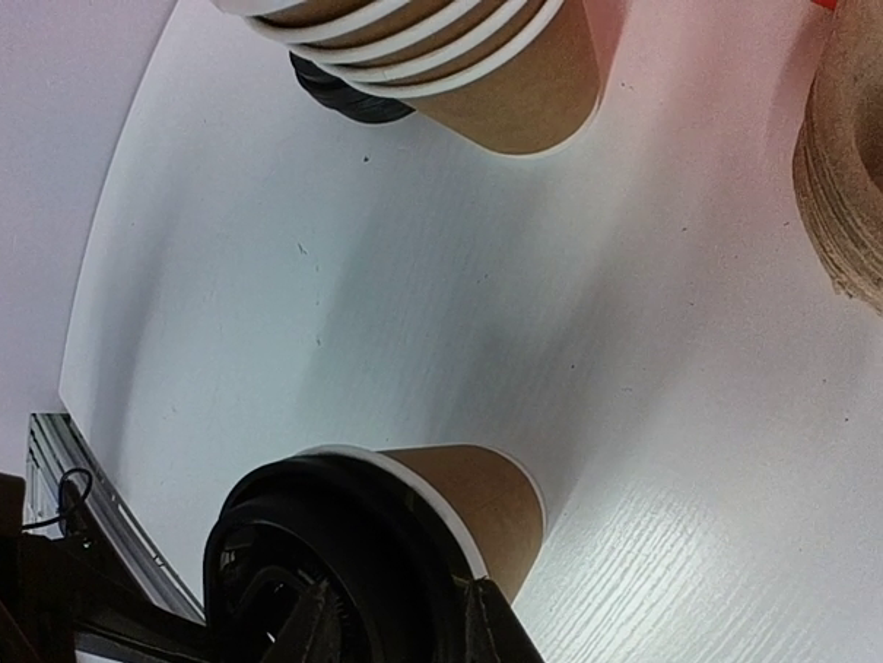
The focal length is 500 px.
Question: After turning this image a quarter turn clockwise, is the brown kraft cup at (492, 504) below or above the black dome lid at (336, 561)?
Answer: Below.

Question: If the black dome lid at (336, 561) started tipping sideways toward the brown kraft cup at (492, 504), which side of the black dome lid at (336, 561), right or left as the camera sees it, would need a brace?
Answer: Right.

